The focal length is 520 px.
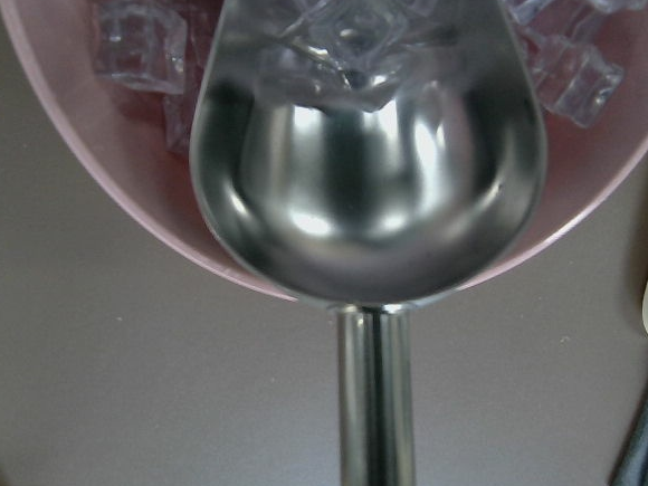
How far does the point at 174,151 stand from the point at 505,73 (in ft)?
0.390

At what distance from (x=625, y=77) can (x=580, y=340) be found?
7.04 inches

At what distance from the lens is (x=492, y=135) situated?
17.5 cm

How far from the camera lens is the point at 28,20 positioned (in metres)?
0.130

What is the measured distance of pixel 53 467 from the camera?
0.270 metres

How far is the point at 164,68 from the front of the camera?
17.3cm

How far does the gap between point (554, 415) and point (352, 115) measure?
25.0cm

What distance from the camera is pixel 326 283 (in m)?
0.149

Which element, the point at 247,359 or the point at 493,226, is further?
the point at 247,359

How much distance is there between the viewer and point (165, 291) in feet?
0.824

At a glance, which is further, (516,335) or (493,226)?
(516,335)

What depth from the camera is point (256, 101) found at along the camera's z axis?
0.172 meters

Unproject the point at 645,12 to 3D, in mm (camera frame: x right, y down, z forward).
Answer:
(110, -79, 175)

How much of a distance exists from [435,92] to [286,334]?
14.7 centimetres

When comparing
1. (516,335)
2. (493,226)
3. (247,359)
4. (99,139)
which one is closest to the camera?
(99,139)

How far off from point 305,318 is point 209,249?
0.412 ft

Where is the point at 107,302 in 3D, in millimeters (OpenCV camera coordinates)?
(-103, 28, 248)

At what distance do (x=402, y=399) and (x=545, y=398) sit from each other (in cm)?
23.4

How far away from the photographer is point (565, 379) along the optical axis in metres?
0.314

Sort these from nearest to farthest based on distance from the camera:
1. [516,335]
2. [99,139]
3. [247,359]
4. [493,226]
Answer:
1. [99,139]
2. [493,226]
3. [247,359]
4. [516,335]

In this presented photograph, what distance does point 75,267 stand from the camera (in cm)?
24.0

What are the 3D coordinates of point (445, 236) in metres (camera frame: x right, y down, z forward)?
(0.039, -0.002, 0.165)

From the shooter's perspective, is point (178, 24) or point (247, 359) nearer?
point (178, 24)
